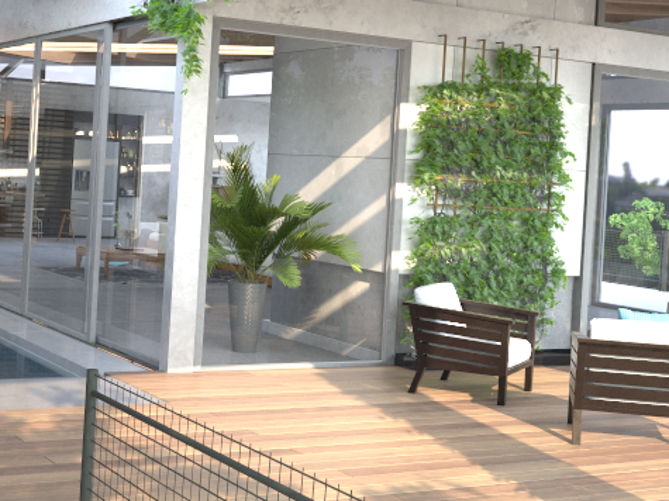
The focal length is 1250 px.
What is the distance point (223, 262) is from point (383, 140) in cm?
172

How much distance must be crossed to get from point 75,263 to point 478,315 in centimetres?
392

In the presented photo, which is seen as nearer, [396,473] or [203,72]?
[396,473]

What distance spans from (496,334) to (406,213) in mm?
1829

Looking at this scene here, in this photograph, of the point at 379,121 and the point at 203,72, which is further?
the point at 379,121

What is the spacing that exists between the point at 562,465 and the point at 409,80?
408cm

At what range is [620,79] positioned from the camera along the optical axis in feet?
37.5

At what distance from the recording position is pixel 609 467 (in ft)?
23.1

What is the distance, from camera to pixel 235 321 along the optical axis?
9.53 m

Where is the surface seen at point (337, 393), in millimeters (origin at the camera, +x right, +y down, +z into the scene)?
(16, 994, 8811)

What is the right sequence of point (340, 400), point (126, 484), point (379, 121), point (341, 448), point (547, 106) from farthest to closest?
point (547, 106) > point (379, 121) > point (340, 400) > point (341, 448) > point (126, 484)

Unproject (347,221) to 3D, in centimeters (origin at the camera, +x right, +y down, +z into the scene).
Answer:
(10, -23, 999)

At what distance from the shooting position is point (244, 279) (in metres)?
9.53

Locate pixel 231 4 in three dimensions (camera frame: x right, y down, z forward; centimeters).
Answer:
(-77, -184, 922)

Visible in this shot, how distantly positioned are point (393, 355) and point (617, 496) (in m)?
3.99

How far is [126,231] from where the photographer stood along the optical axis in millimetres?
10168

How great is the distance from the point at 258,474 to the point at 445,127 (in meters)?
7.58

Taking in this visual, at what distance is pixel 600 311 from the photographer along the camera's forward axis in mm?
11512

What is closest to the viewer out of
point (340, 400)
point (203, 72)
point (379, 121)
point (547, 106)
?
point (340, 400)

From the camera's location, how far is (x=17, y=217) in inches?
485

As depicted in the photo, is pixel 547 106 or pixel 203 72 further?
pixel 547 106

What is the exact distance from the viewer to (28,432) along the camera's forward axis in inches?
273

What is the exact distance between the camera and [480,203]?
33.8 feet
